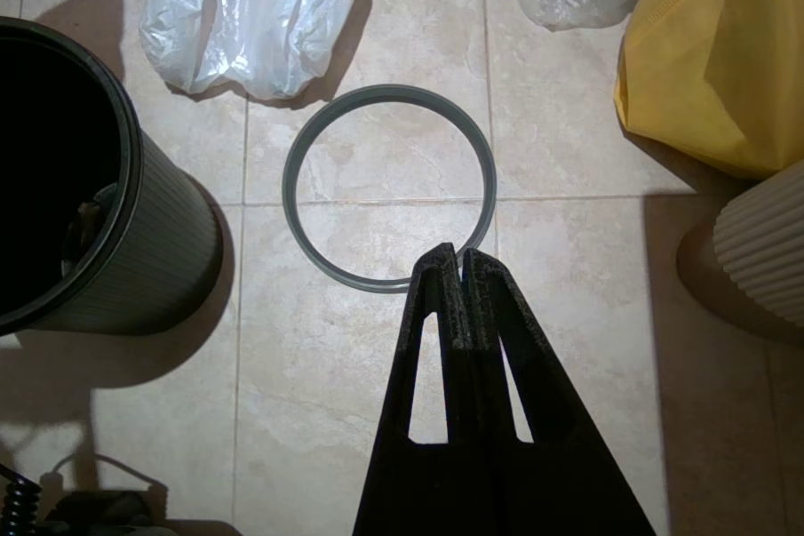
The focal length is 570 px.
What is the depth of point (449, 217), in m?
0.69
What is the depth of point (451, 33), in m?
0.72
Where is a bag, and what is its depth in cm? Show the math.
Location: (249, 31)
Edge pixels: (139, 32), (339, 32)
Apparent span = 339 - 139 = 200 px
Actual span: about 22.7 cm
Distance = focal length * actual span / apparent span = 570 * 22.7 / 200 = 64.7 cm
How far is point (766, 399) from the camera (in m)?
0.65
